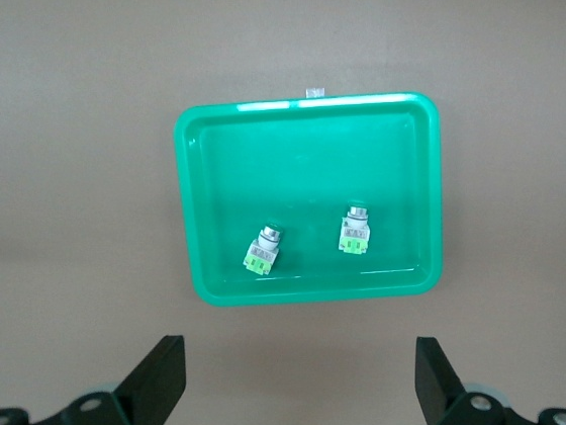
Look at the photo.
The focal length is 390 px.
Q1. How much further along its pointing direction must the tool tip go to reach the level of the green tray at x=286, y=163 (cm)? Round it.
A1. Estimated 37 centimetres.

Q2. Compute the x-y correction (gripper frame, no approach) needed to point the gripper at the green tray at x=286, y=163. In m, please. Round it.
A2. The gripper should go 0.04 metres left and 0.08 metres up.

